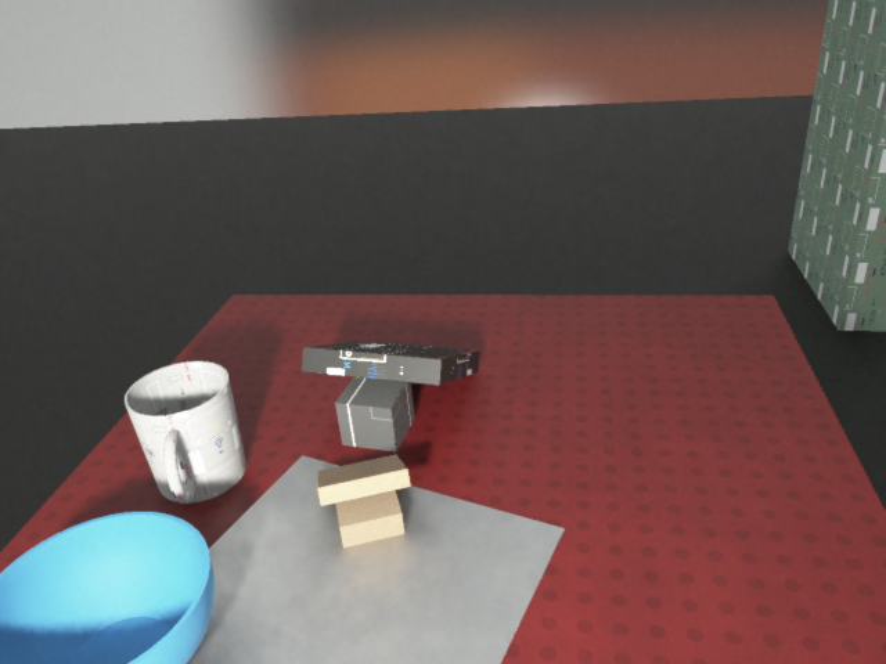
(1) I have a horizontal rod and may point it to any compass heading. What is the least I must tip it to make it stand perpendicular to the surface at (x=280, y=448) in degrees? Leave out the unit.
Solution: 90
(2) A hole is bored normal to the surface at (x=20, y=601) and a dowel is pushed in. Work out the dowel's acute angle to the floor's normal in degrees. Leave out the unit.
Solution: 76
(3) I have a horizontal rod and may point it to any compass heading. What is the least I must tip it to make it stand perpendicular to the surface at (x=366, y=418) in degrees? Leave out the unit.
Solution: 0
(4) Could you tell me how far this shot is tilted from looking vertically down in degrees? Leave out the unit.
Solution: 61
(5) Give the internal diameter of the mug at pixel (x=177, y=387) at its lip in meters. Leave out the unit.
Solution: 0.08
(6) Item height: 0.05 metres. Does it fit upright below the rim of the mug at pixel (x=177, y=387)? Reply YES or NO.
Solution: YES
